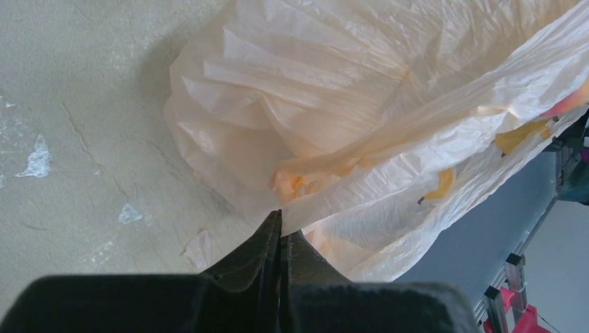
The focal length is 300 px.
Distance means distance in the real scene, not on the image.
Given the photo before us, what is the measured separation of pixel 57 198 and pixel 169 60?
131 mm

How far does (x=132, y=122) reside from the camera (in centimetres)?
22.9

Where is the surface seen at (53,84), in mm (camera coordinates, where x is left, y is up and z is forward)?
(164, 57, 197)

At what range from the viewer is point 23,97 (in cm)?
19.0

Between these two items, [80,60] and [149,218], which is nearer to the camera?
[80,60]

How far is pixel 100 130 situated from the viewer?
0.714ft

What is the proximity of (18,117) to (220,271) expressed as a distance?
20.7cm

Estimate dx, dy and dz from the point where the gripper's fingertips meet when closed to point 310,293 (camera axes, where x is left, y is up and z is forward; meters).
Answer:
(-0.009, 0.010, -0.115)

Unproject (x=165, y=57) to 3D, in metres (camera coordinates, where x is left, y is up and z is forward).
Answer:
(0.104, 0.087, 0.231)

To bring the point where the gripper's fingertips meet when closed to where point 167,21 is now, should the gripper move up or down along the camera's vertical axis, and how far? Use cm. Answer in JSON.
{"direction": "up", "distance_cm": 13.7}

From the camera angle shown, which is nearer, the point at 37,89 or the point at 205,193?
the point at 37,89

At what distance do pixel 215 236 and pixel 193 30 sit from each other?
0.611 ft

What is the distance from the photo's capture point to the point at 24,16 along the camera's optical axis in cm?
18.2

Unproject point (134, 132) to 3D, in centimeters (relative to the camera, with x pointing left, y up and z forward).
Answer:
(12.9, 2.8, 23.1)

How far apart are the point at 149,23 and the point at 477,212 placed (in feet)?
2.126

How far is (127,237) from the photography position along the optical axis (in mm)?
246

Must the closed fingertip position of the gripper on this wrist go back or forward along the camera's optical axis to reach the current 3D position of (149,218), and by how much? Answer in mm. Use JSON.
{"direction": "forward", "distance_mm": 104}

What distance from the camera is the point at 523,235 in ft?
2.659

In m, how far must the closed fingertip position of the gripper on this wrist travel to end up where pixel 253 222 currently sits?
0.163

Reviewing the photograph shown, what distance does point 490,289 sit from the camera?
721mm

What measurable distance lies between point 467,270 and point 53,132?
29.11 inches

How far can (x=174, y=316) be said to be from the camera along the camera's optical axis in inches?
1.18

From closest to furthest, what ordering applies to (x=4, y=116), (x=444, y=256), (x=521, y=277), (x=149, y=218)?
(x=4, y=116)
(x=149, y=218)
(x=444, y=256)
(x=521, y=277)

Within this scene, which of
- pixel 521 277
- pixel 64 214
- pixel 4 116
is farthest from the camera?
pixel 521 277

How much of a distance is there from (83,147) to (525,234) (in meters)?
1.008

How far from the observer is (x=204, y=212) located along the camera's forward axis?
0.280 meters

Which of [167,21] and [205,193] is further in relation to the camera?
[205,193]
